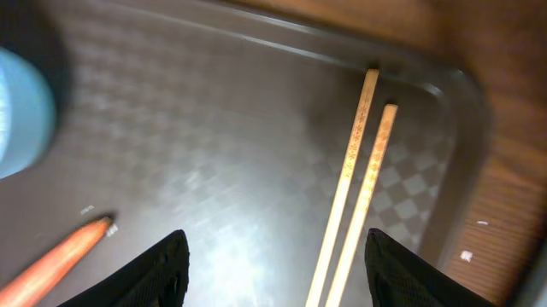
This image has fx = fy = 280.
Is the distance from the camera to the surface at (485, 82) greater than the distance to the surface at (52, 60)?
A. No B. Yes
-> A
What's the camera depth reading for the surface at (361, 206)?
A. 4.3 inches B. 7.5 inches C. 13.2 inches
-> B
The surface at (134, 139) — depth?
A. 8.3 inches B. 1.7 inches C. 18.1 inches D. 3.8 inches
-> A
Please report the distance between the lens and the surface at (331, 176).
A. 3.9 inches B. 28.5 inches C. 14.7 inches D. 7.6 inches
-> D
is the camera less than 10 inches away from the surface at (191, 85)
A. Yes B. No
-> A
how far away is the surface at (191, 124) from the camera in this shot
A. 14.3 inches B. 8.0 inches C. 25.6 inches
-> B
